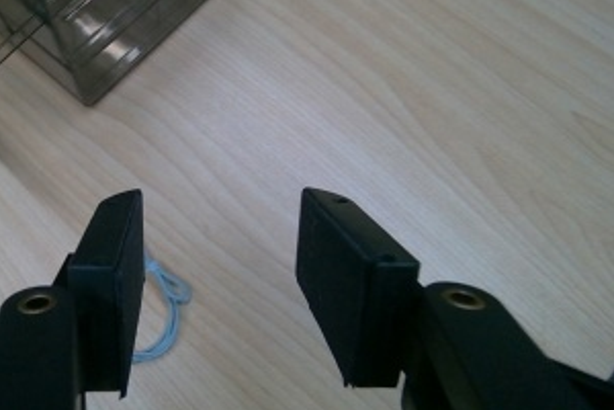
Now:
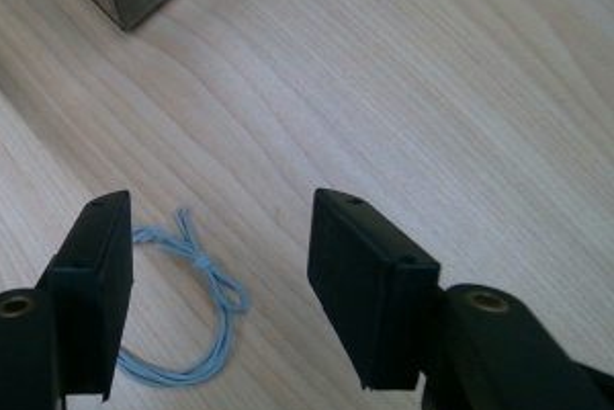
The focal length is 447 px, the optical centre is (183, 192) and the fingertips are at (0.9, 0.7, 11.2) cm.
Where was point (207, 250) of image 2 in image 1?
[156, 258]
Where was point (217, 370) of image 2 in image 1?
[169, 346]
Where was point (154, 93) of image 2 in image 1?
[111, 149]
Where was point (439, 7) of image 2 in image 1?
[310, 75]
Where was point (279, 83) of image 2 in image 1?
[202, 135]
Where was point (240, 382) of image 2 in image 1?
[188, 355]
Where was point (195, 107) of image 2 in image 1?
[142, 158]
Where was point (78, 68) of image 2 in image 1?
[54, 135]
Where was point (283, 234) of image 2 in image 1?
[212, 244]
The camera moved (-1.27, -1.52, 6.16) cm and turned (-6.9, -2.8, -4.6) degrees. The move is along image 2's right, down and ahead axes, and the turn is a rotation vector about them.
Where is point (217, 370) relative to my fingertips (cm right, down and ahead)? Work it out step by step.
Match in image 1: (169, 346)
Lens distortion: small
With the camera's turn undone = (169, 346) rotated by (6.9, 2.8, 4.6) degrees = (181, 287)
Disparity in y = 287 − 370 = -83 px
Pixels from centre = 287 − 192 = 95 px
Depth = (focal length × move down − pixels from centre × move ahead) / disparity = (447 × (-1.52) − 95 × 6.16) / (-83) = (-679.44 − 585.2) / (-83) = -1264.64 / (-83) = 15.2 cm
Right of the camera = (x − centre x) × depth / focal length = (217 − 183) × 15.2 / 447 = 1.2 cm
Down from the camera = (y − centre y) × depth / focal length = (370 − 192) × 15.2 / 447 = 6.1 cm
From the fingertips = (right, down, depth) − fingertips = (1.2, 6.1, 15.2) − (0.9, 0.7, 11.2) = (0.3, 5.4, 4.0) cm
Is that point where the fingertips would close? no
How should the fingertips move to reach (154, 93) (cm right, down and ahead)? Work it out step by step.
Match in image 1: (111, 149)
Lens distortion: small
With the camera's turn undone = (111, 149) rotated by (6.9, 2.8, 4.6) degrees = (138, 89)
Disparity in x = 138 − 154 = -16 px
Pixels from centre = 138 − 183 = -45 px
Depth = (focal length × move right − pixels from centre × move ahead) / disparity = (447 × (-1.27) − (-45) × 6.16) / (-16) = (-567.69 − (-277.2)) / (-16) = -290.49 / (-16) = 18.2 cm
Right of the camera = (x − centre x) × depth / focal length = (154 − 183) × 18.2 / 447 = -1.2 cm
Down from the camera = (y − centre y) × depth / focal length = (93 − 192) × 18.2 / 447 = -4.0 cm
From the fingertips = (right, down, depth) − fingertips = (-1.2, -4.0, 18.2) − (0.9, 0.7, 11.2) = (-2.1, -4.7, 7.0) cm
Is that point where the fingertips would close? no
